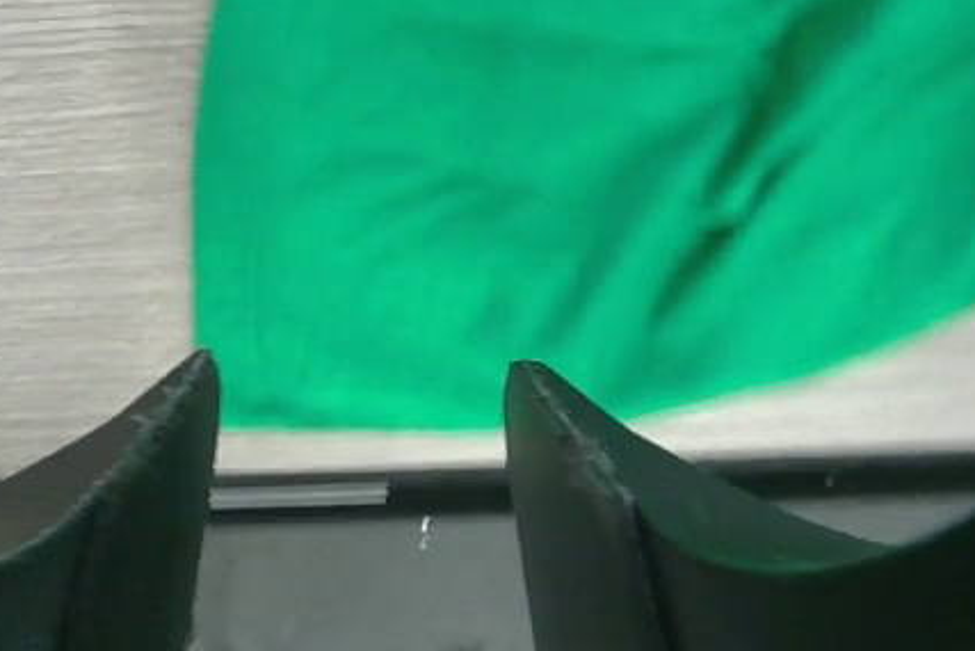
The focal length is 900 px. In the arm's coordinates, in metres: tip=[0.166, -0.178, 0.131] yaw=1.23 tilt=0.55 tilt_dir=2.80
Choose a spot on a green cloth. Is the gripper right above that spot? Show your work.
Green cloth: at (663, 60)
Where the gripper would land: (373, 204)
Error right in the picture ≈ 0.080 m
Error up in the picture ≈ 0.041 m
Picture right, in the arm's axes = (cos(yaw), sin(yaw)) = (cos(1.23), sin(1.23)) = (0.334, 0.942)
Picture up, in the arm's axes = (-sin(yaw), cos(yaw)) = (-0.942, 0.334)
Move = error right · picture right + error up · picture up = 0.080 · (0.334, 0.942) + 0.041 · (-0.942, 0.334) = (-0.012, 0.089) m
Goal = tip + move = (0.166, -0.178) + (-0.012, 0.089) = (0.154, -0.089) m
Length of the move = √((-0.012)² + 0.089²) = 0.090 m
Lined up (within 0.02 m)? 0.090 ≥ 0.02, so no
